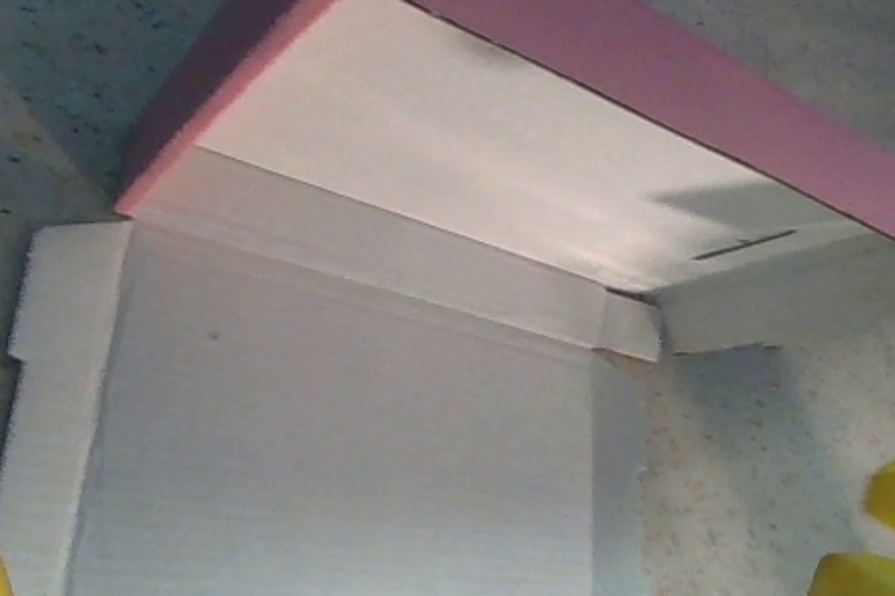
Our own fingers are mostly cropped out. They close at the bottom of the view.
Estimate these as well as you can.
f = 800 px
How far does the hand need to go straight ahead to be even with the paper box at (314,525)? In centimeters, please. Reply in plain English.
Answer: Along the tool axis, the paper box at (314,525) sits beyond the tool tip by 11.5 centimetres.
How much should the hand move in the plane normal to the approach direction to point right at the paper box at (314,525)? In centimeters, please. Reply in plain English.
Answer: Aligning the claw with the paper box at (314,525) in gripper coordinates takes 2.7 centimetres to the left and 9.6 centimetres down.
